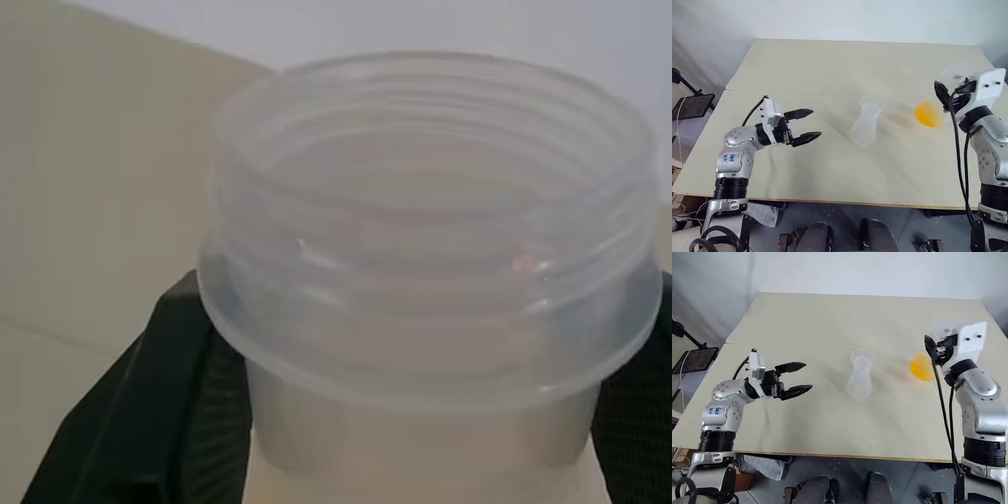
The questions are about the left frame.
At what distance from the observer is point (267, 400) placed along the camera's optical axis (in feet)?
0.239

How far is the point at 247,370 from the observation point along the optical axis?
2.87 inches

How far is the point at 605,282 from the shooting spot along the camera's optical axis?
0.230 ft

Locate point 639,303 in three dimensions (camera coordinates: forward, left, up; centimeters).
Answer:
(7.0, -3.4, -0.6)

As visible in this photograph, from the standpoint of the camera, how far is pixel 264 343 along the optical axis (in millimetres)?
72

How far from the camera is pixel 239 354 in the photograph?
7.3 cm

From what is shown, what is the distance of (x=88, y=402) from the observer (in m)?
0.066

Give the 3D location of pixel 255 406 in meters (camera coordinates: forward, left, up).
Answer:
(0.075, 0.009, -0.017)

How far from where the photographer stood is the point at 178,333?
0.229 ft

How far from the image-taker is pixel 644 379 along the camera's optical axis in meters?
0.069

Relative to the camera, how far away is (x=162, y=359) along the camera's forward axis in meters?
0.067

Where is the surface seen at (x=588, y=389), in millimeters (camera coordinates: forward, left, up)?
(69, -27, -15)
